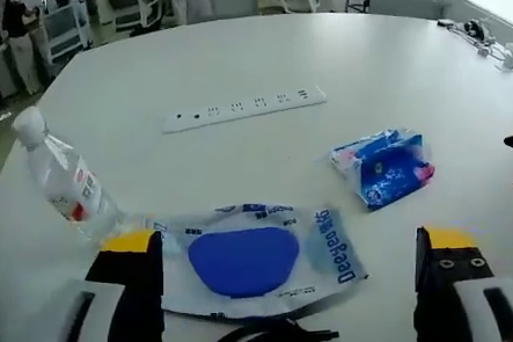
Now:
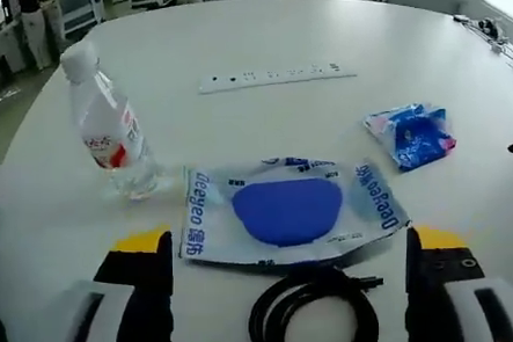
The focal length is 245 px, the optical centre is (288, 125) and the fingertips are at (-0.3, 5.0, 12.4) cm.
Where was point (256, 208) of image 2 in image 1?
[211, 259]
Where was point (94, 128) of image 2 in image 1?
[52, 187]
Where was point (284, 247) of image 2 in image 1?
[236, 299]
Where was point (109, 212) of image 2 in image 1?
[81, 257]
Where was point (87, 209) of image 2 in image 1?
[63, 253]
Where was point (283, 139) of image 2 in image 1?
[245, 180]
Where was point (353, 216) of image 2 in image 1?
[309, 268]
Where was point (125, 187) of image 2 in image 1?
[93, 234]
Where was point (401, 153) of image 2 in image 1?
[369, 190]
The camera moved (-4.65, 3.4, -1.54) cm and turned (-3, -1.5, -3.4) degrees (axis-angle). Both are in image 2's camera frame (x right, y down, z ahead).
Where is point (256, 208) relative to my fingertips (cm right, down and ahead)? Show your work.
Same point in image 1: (211, 259)
Lens distortion: too large to triangulate
Depth ~ 22.7 cm
Right of the camera ~ -3.1 cm
Down from the camera ~ 8.1 cm
From the fingertips = (right, down, depth) - fingertips = (-3.1, 8.1, 22.7) - (-0.3, 5.0, 12.4) = (-2.8, 3.1, 10.3) cm
Between the fingers? no
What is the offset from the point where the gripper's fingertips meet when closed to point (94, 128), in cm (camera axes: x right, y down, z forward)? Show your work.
Same point in image 1: (52, 187)
Lens distortion: too large to triangulate
Depth ~ 15.4 cm
Right of the camera ~ -16.0 cm
Down from the camera ~ 0.3 cm
From the fingertips = (right, down, depth) - fingertips = (-16.0, 0.3, 15.4) - (-0.3, 5.0, 12.4) = (-15.7, -4.7, 3.0) cm
Between the fingers? no
